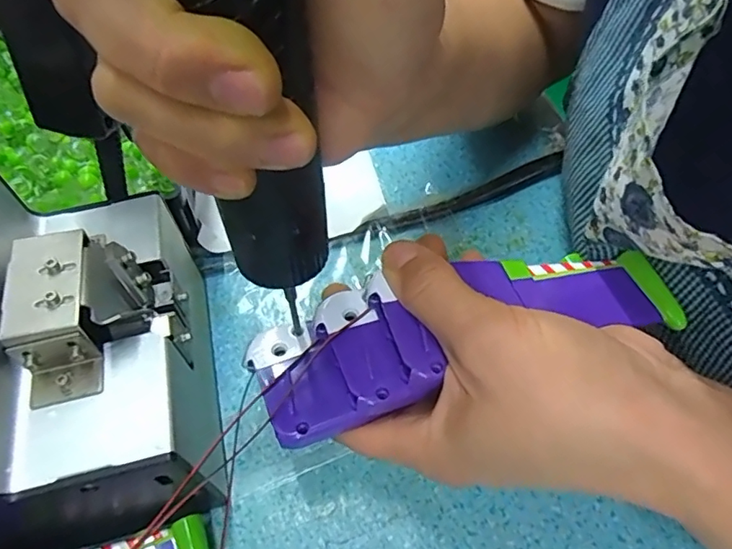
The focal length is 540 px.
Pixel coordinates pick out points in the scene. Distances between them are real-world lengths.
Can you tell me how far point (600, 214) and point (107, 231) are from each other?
0.684 ft

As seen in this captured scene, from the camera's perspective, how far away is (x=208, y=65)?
110mm

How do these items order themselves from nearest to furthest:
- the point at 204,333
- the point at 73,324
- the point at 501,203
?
the point at 73,324, the point at 204,333, the point at 501,203

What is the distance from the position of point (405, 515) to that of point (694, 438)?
0.427ft

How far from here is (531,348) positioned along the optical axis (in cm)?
15.9

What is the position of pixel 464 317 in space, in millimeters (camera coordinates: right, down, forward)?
(32, 14, 171)

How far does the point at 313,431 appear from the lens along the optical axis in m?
0.199

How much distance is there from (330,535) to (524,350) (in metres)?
0.136

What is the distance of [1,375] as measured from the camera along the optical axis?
194 mm

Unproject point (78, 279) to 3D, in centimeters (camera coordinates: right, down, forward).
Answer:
(-10.3, 0.2, 19.1)

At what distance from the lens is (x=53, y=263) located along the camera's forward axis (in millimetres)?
191

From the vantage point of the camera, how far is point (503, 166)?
1.183 feet

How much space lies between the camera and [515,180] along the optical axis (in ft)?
1.124

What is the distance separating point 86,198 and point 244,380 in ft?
0.463

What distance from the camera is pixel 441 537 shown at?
9.25 inches

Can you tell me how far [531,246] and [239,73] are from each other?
0.794 ft

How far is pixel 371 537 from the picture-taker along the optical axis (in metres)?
0.235

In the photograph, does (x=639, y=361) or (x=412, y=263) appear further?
(x=412, y=263)

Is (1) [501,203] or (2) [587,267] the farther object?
(1) [501,203]

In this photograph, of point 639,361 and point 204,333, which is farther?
point 204,333

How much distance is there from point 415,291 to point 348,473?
0.110 meters

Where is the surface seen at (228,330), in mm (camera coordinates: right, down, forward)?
(-75, 30, 293)

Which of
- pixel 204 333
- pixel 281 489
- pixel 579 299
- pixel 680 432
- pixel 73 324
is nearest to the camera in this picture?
pixel 680 432
